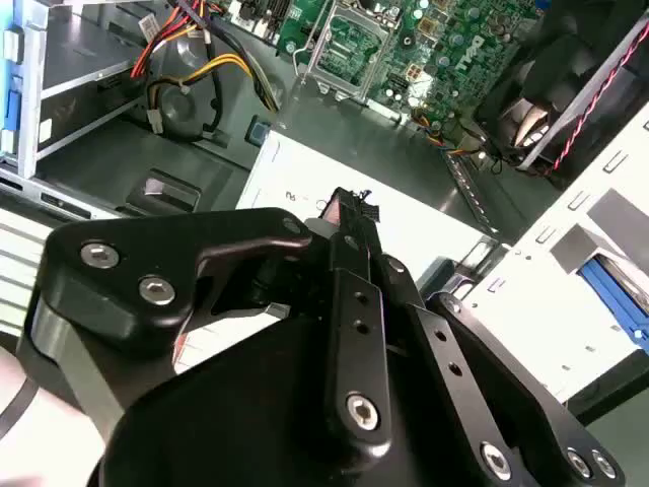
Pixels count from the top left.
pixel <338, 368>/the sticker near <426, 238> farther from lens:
The sticker near <426, 238>.
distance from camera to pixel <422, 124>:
32.7 cm.
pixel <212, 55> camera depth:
31.2 cm.
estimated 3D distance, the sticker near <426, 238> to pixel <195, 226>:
15.7 cm.
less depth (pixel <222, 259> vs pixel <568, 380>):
Pixel <222, 259>.
